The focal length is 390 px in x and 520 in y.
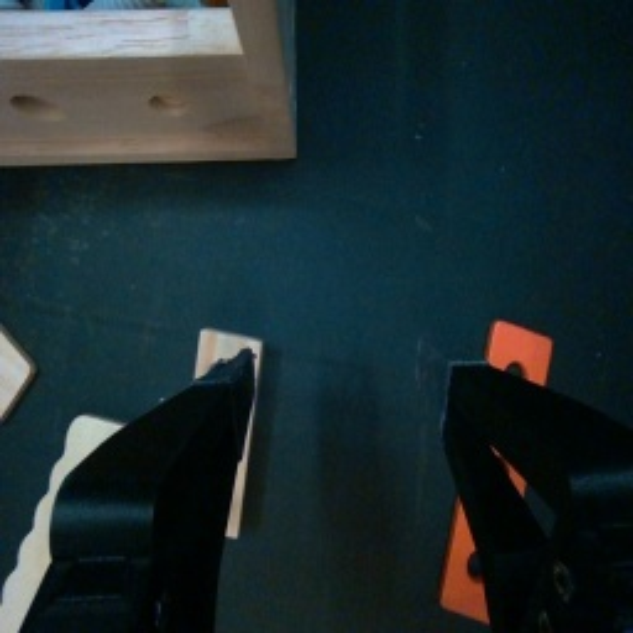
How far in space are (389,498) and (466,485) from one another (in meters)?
0.088

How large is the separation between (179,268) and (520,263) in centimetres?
17.3

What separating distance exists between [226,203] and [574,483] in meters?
0.172

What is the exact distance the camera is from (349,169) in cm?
19.7

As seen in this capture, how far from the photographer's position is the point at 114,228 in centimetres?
20.2

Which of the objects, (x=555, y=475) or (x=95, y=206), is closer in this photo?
(x=555, y=475)

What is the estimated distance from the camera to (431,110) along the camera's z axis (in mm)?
196

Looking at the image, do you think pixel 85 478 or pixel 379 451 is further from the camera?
pixel 379 451

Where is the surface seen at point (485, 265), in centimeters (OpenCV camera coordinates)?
(8.5, -1.9, 19.3)

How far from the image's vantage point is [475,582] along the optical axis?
18.5cm

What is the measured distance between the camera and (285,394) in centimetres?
19.8

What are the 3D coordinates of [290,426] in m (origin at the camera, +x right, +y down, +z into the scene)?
(-0.013, 0.041, 0.198)

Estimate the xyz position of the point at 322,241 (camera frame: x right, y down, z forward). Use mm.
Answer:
(3, -29, 197)

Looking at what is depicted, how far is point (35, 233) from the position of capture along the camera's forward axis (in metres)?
0.204

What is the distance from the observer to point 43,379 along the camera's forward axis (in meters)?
0.204

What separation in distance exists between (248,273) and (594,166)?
179 millimetres

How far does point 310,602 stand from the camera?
19.7cm

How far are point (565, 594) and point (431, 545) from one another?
5.08 inches

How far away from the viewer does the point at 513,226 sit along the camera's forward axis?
7.63 inches

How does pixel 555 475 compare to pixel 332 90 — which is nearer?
pixel 555 475

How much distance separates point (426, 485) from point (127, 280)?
172 millimetres
